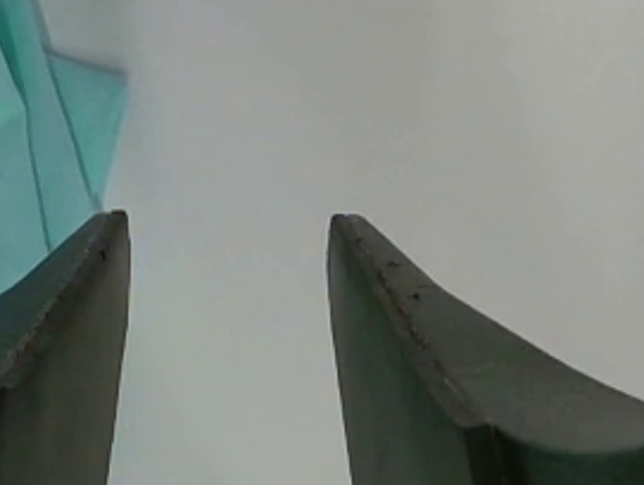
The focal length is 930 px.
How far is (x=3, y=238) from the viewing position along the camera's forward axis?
0.263m

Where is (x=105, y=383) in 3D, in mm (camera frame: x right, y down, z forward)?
(-28, 18, 123)

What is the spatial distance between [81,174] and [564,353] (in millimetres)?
166

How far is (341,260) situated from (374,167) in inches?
6.23

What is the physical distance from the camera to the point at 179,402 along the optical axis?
306 mm

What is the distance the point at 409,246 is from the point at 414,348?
0.209 meters

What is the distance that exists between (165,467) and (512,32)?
178 millimetres

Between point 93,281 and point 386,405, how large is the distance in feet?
0.125

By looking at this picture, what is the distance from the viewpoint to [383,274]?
11.5 centimetres

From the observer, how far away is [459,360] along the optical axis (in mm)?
90

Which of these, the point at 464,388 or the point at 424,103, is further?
the point at 424,103

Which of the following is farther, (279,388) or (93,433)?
(279,388)

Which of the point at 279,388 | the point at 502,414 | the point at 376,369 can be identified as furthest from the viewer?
the point at 279,388

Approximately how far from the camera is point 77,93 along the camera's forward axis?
0.265m

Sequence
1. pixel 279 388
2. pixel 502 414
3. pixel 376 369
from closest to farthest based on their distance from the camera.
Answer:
pixel 502 414 → pixel 376 369 → pixel 279 388

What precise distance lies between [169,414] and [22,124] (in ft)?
0.357

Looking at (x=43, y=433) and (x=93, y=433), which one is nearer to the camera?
(x=43, y=433)

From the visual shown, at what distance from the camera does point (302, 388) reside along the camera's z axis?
31.0 centimetres

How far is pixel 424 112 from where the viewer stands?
0.288m

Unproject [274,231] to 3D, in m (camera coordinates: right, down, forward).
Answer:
(-0.015, -0.004, 0.293)

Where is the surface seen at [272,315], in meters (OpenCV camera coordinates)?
(-0.016, 0.022, 0.301)

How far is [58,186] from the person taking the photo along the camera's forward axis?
0.263m

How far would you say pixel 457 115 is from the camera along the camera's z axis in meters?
0.290
